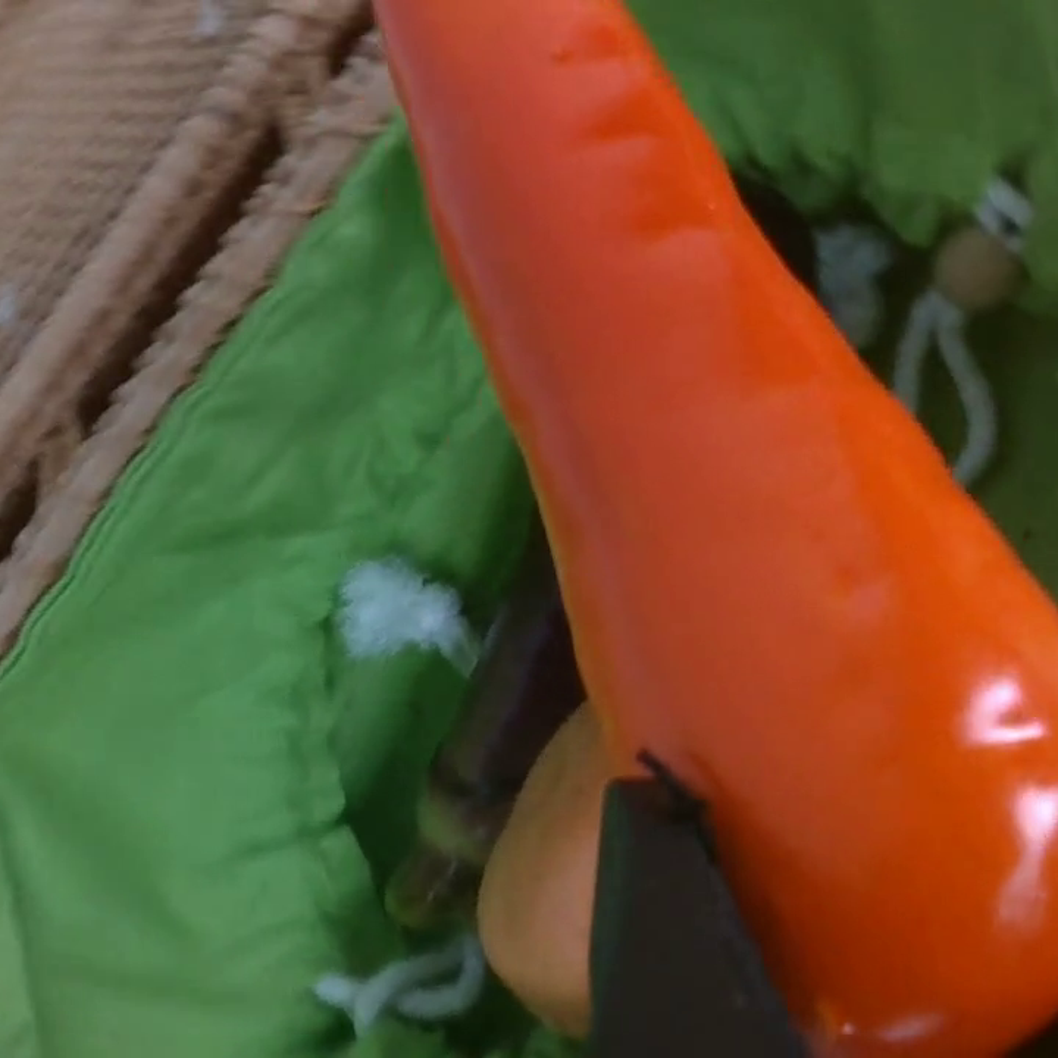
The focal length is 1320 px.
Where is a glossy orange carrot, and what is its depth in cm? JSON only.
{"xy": [835, 659], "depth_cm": 9.4}
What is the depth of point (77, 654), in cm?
22.9
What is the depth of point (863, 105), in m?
0.246
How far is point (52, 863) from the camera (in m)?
0.226
